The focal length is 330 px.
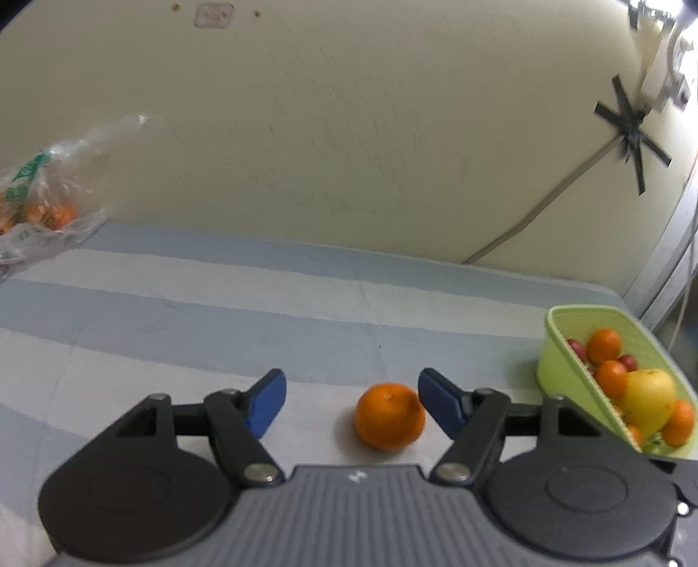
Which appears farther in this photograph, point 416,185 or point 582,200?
point 582,200

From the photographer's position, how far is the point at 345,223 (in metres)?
0.332

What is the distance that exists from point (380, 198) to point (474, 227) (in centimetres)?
12.2

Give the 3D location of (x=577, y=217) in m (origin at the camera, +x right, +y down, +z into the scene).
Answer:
(0.304, -0.114, 0.364)

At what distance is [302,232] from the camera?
1.078 ft

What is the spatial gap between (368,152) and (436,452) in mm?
258

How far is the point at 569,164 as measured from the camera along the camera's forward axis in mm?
312

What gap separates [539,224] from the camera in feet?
1.195

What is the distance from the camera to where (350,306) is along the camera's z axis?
0.851 ft

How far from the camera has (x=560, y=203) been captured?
0.347m

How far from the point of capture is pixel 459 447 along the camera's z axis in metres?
0.070

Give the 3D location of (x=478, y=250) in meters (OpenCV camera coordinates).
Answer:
(0.150, -0.061, 0.380)

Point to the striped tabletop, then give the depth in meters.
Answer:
[218,305], 0.223 meters

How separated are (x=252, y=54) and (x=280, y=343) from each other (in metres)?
0.239

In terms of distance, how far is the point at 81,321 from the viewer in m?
0.170

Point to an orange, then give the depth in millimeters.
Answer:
[389, 417], 153 millimeters

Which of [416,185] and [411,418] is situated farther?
[416,185]

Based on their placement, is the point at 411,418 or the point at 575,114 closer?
the point at 411,418

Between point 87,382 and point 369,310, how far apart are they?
213 mm
